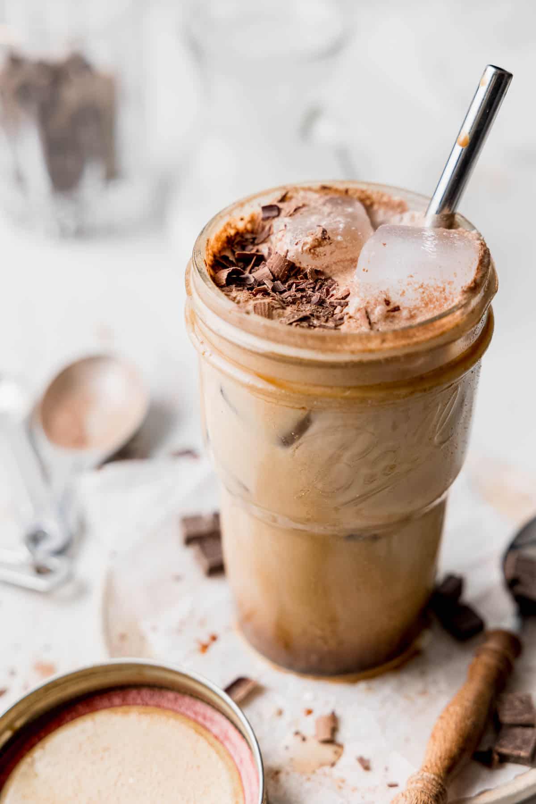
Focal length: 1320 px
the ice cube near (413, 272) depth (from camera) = 37.6 cm
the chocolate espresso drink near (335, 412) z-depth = 36.6 cm
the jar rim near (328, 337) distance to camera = 35.5 cm
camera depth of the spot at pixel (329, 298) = 37.9 cm
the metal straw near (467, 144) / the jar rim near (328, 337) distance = 7.4 cm
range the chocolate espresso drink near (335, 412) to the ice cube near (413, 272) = 4.7 cm
